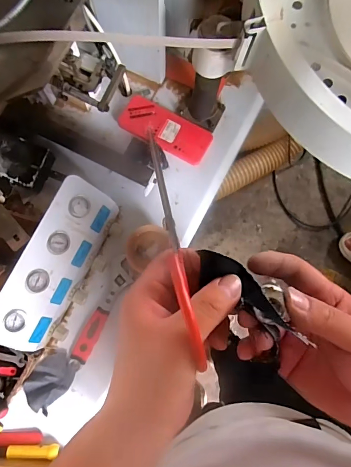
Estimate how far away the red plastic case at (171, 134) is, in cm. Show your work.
Opposite edges: (124, 108), (207, 151)
Actual size ≈ 24.2 cm
Size in the image = √((207 - 124)² + (151 - 108)²) = 93 px
Focal length ≈ 360 px
Depth = focal length × actual size / size in the image = 360 × 24.2 / 93 = 93.7 cm
